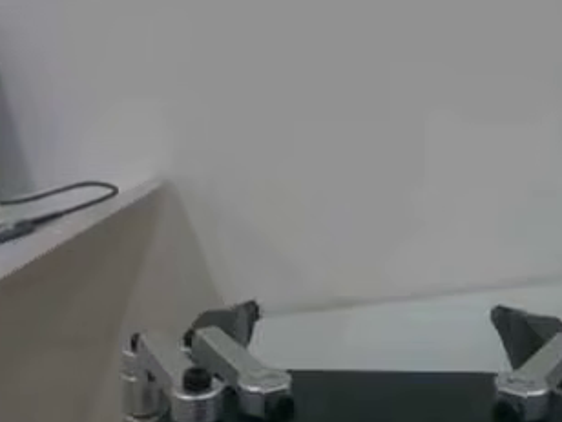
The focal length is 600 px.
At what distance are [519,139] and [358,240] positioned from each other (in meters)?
0.23

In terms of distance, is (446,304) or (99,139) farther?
(99,139)

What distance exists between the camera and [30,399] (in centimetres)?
93.8

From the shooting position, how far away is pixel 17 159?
0.84 meters

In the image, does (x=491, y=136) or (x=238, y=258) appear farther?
(x=238, y=258)

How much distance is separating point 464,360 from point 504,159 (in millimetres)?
245

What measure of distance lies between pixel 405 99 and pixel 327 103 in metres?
0.10

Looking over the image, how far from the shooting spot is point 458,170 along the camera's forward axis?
2.306 ft

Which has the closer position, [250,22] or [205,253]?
[250,22]

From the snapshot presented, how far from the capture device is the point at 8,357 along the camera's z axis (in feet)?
3.04

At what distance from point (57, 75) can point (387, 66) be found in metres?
0.42

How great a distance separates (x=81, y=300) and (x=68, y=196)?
23.1cm

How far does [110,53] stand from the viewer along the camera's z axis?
2.547 ft

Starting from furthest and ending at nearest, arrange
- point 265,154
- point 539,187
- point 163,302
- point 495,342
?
point 163,302
point 265,154
point 539,187
point 495,342

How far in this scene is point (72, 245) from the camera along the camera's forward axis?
2.806 ft

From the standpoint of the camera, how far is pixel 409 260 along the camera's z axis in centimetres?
74.4

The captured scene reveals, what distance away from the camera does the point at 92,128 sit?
2.644ft

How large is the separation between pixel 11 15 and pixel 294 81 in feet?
1.24

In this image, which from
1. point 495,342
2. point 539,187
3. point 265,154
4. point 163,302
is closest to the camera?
point 495,342

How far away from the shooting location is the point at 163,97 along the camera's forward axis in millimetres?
773

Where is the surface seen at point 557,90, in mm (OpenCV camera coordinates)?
(320, -139, 653)

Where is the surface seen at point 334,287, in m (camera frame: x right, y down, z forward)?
(0.071, 0.097, 0.776)

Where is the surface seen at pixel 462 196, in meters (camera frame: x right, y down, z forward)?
(0.221, -0.018, 0.709)
